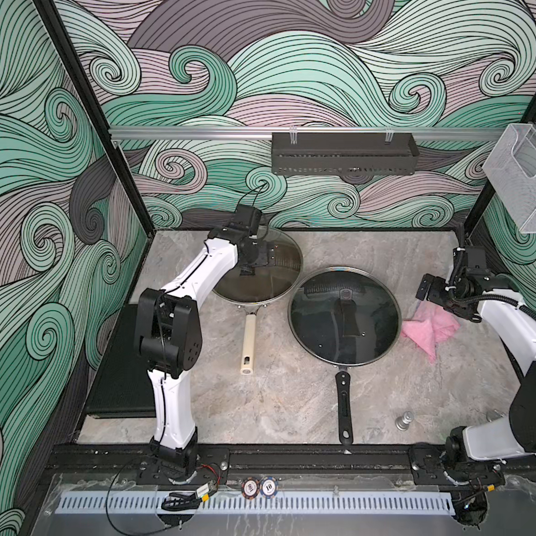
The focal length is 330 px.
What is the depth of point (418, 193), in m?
1.166
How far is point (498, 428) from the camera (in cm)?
55.2
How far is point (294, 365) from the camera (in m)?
0.909
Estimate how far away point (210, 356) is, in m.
0.931
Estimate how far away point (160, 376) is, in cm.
55.9
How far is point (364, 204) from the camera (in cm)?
120.6
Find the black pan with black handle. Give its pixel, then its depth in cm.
(343, 318), 106.2 cm
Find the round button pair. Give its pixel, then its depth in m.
(269, 484), 0.725 m
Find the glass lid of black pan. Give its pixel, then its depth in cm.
(344, 317), 106.2 cm
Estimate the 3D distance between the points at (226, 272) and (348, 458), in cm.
51.4
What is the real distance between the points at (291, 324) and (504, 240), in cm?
74.7
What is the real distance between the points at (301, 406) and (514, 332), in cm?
52.3
